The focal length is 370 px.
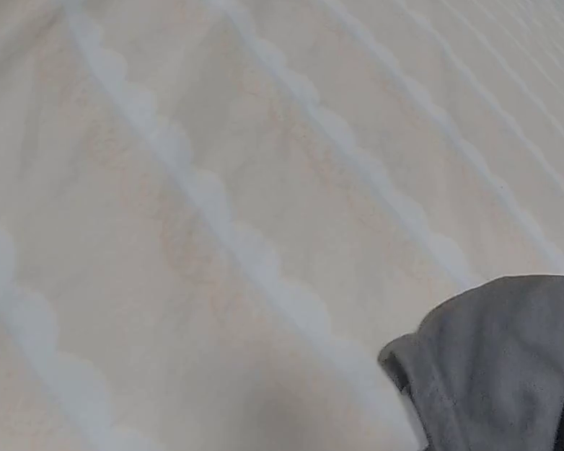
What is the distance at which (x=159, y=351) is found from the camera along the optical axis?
0.120 metres

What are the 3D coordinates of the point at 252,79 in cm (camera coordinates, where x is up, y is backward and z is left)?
(7.2, -18.8, 1.7)

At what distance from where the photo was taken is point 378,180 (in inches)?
7.04

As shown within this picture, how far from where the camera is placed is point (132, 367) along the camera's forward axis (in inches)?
4.53

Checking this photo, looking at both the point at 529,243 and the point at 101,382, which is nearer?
the point at 101,382

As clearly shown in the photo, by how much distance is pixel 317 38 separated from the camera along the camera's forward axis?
22.1 cm

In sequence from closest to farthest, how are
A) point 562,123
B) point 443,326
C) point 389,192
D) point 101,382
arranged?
point 101,382
point 443,326
point 389,192
point 562,123

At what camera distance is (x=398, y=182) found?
0.182m

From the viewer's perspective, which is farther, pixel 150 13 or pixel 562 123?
pixel 562 123

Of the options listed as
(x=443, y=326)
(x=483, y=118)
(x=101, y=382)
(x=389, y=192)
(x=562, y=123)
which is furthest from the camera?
(x=562, y=123)

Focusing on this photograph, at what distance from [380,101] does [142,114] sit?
0.409 ft

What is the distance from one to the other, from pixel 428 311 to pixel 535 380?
0.209 feet

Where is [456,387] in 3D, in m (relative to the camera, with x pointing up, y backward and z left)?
(-0.064, -0.128, -0.067)

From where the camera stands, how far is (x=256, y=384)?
121mm

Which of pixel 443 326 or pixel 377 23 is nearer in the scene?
pixel 443 326

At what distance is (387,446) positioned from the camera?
0.387 feet

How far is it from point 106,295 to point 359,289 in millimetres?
92

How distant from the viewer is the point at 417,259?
0.162m

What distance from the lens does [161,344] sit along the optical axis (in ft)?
0.397

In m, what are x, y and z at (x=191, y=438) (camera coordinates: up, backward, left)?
(-0.064, -0.108, 0.032)

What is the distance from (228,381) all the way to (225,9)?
19.4 cm

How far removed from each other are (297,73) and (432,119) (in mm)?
86

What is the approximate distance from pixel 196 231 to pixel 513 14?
49.1 cm
